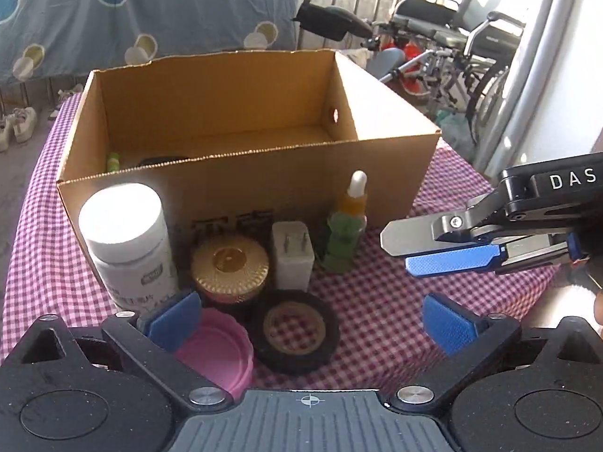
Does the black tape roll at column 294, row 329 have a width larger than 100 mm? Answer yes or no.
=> no
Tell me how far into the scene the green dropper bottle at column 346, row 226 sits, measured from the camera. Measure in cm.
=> The camera is 25.7 cm from the green dropper bottle at column 346, row 226.
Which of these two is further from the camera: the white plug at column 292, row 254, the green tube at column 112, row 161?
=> That's the green tube.
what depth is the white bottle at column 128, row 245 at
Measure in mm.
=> The camera is 157 mm from the white bottle at column 128, row 245.
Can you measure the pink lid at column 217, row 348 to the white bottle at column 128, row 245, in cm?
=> roughly 9.9 cm
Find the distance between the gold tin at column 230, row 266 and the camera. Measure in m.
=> The depth is 0.226 m.
